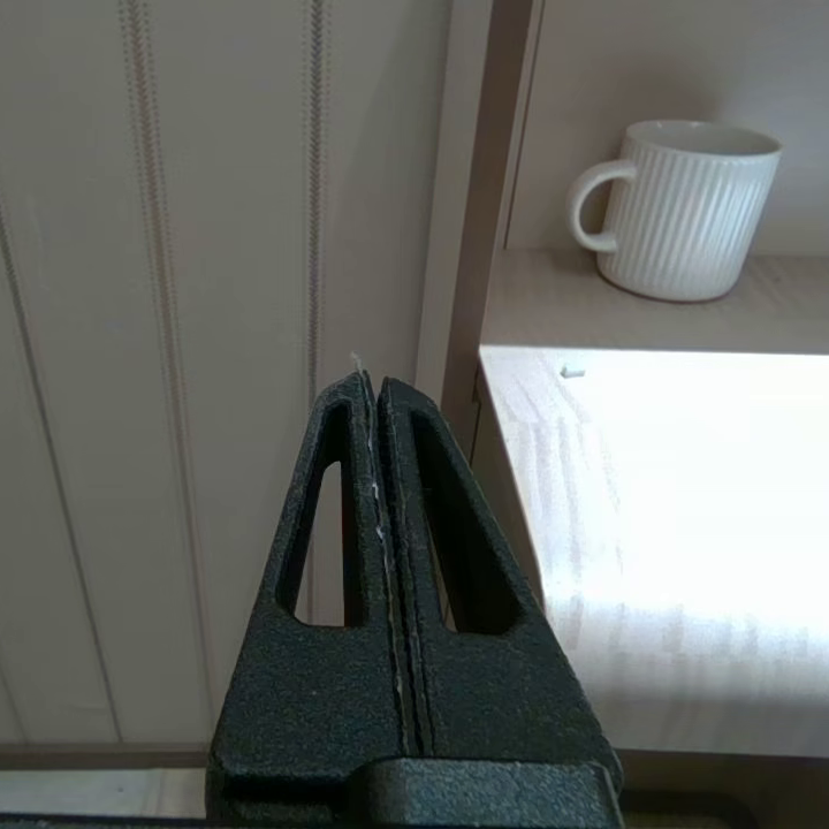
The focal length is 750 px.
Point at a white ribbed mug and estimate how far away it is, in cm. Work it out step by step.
Position in the image: (693, 170)
Edges: (583, 174), (753, 231)
Span in the image = sqrt((753 - 583)^2 + (231 - 174)^2) = 179 px
Actual span: about 11.5 cm
Depth = focal length * actual span / span in the image = 750 * 11.5 / 179 = 48.2 cm
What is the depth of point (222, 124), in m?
0.563
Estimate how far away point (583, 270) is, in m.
0.549
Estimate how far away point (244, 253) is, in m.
0.626
